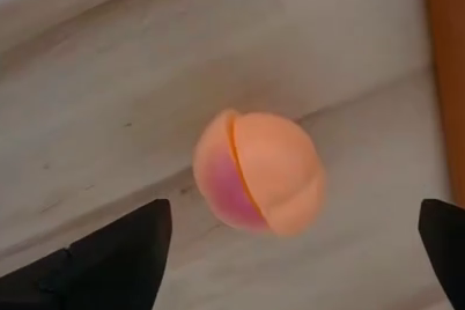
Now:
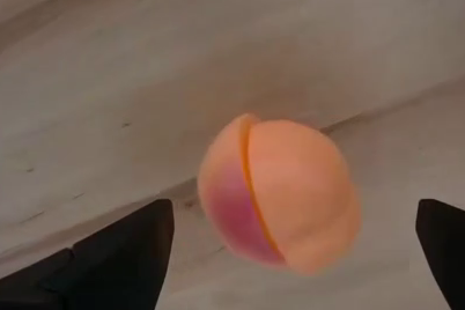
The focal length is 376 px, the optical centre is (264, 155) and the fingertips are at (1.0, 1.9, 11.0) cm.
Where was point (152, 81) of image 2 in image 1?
[149, 87]
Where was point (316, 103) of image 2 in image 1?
[285, 99]
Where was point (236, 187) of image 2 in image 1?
[227, 168]
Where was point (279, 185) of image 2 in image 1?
[261, 164]
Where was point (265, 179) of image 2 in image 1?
[250, 160]
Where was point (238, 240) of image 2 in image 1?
[230, 212]
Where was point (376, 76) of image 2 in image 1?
[333, 76]
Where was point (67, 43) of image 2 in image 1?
[77, 58]
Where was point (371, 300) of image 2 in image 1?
[345, 266]
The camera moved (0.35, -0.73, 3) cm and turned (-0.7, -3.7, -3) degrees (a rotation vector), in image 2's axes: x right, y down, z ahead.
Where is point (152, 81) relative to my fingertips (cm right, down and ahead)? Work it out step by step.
In image 1: (149, 87)
Lens distortion: small
Without the rotation = (149, 87) rotated by (0.7, 3.7, 3) degrees = (179, 78)
Disparity in x = 179 - 152 = 27 px
Pixels from centre = 179 - 264 = -85 px
Depth = (focal length · move right - pixels from centre · move ahead) / disparity = (376 · 0.35 - (-85) · 3) / 27 = (131.6 - (-255)) / 27 = 386.6 / 27 = 14.3 cm
Right of the camera = (x - centre x) · depth / focal length = (152 - 264) · 14.3 / 376 = -4.3 cm
Down from the camera = (y - centre y) · depth / focal length = (81 - 155) · 14.3 / 376 = -2.8 cm
From the fingertips = (right, down, depth) - fingertips = (-4.3, -2.8, 14.3) - (1.0, 1.9, 11.0) = (-5.3, -4.7, 3.3) cm
Is that point where the fingertips would close? no
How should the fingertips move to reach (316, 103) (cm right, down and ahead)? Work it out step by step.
In image 1: (285, 99)
Lens distortion: small
Without the rotation = (285, 99) rotated by (0.7, 3.7, 3) degrees = (313, 96)
Disparity in y = 96 - 103 = -7 px, too small to triangulate
Depth ≈ 14.8 cm
Right of the camera = (x - centre x) · depth / focal length = (316 - 264) · 14.8 / 376 = 2.0 cm
Down from the camera = (y - centre y) · depth / focal length = (103 - 155) · 14.8 / 376 = -2.0 cm
From the fingertips = (right, down, depth) - fingertips = (2.0, -2.0, 14.8) - (1.0, 1.9, 11.0) = (1.0, -3.9, 3.8) cm
Is that point where the fingertips would close? no
